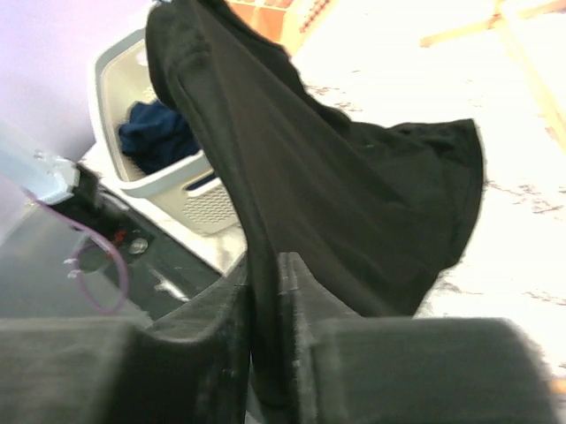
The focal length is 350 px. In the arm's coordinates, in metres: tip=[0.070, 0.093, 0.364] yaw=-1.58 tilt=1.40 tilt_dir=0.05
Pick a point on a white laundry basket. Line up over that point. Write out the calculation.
White laundry basket: at (203, 209)
Going straight down, the gripper lands at: (362, 356)
Gap right in the image ≈ -0.200 m
Gap up in the image ≈ 0.204 m
Image right, in the arm's axes = (cos(yaw), sin(yaw)) = (cos(-1.58), sin(-1.58)) = (-0.009, -1.000)
Image up, in the arm's axes = (-sin(yaw), cos(yaw)) = (1.000, -0.009)
Move = gap right × image right + gap up × image up = -0.200 × (-0.009, -1.000) + 0.204 × (1.000, -0.009) = (0.206, 0.198) m
Target = tip + move = (0.070, 0.093) + (0.206, 0.198) = (0.276, 0.291) m
Distance to move = √(0.206² + 0.198²) = 0.286 m
Lined up before moving (within 0.02 m)? 0.286 ≥ 0.02, so no
